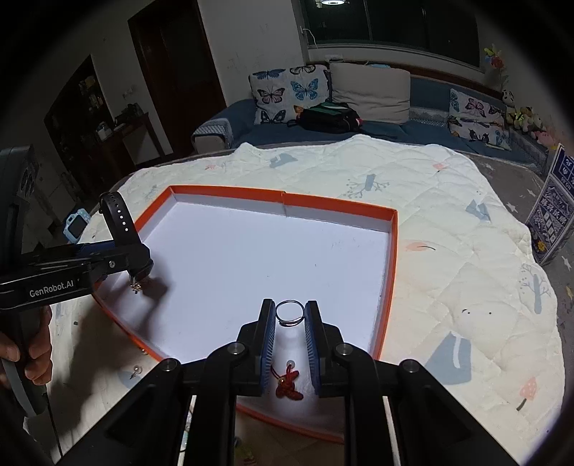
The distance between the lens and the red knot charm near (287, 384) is 5 inches.
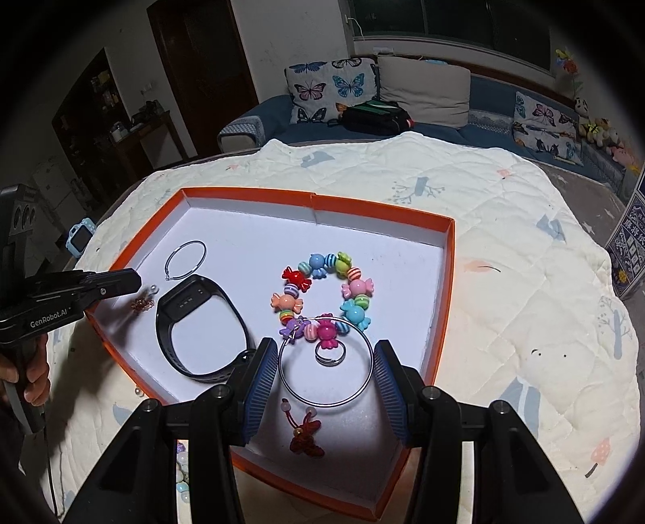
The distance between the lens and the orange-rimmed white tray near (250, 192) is 9 inches.
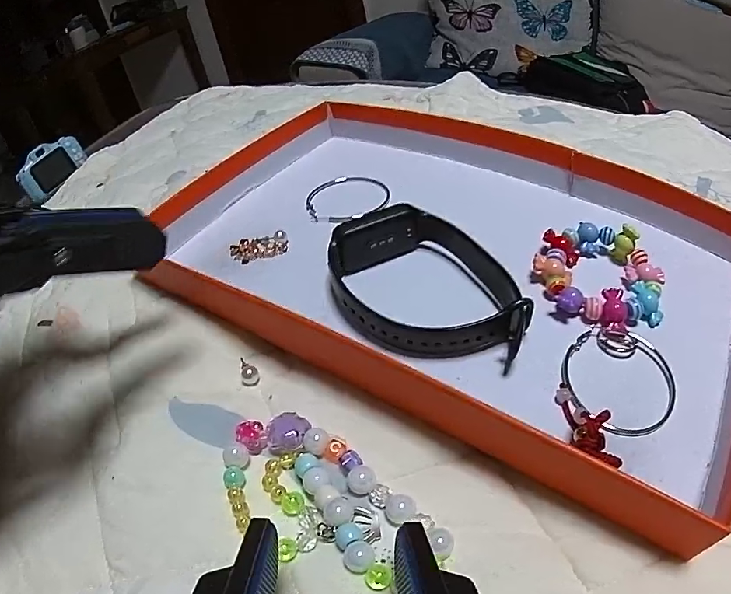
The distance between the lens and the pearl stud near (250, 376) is 8 inches.
